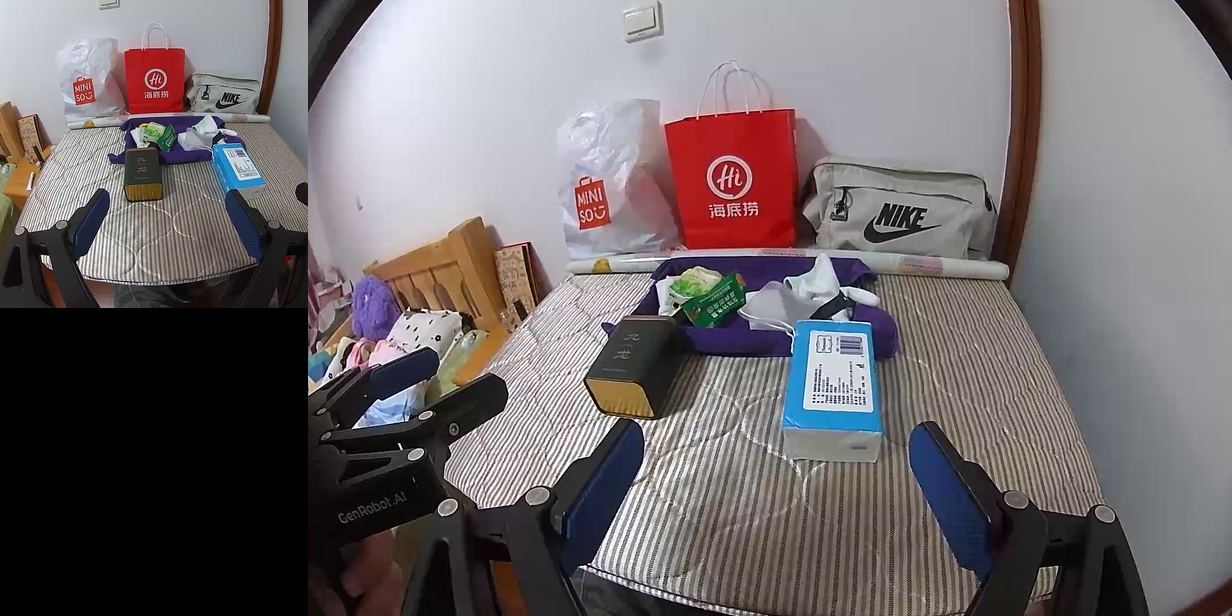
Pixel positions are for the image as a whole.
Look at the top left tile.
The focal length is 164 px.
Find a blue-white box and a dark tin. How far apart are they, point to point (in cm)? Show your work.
Blue-white box: at (238, 170), depth ≈ 35.3 cm
Dark tin: at (142, 172), depth ≈ 34.0 cm
Difference in the image plane ≈ 21.6 cm
Depth difference = 35.3 − 34.0 = 1.3 cm
Total distance = √(difference in the image plane² + depth difference²) = √(21.6² + 1.3²) = 21.6 cm
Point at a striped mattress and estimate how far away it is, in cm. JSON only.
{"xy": [143, 222], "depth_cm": 31.1}
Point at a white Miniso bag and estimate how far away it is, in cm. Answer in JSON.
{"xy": [88, 84], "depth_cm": 50.7}
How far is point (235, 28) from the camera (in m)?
0.58
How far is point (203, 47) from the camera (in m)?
0.64
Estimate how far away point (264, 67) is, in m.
0.71
